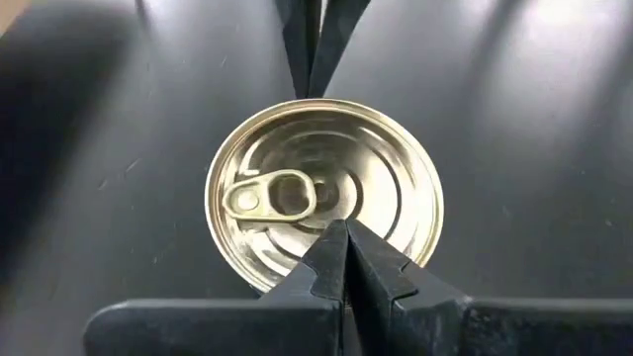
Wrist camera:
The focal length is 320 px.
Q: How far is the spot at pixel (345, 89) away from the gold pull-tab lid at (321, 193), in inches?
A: 4 in
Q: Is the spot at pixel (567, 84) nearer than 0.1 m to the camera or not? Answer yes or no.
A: No
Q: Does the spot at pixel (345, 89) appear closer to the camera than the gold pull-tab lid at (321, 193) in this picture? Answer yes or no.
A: No
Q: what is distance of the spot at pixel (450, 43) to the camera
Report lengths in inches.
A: 9 in
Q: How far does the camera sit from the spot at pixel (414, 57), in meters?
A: 0.21 m
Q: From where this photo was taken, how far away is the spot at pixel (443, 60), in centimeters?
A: 22 cm
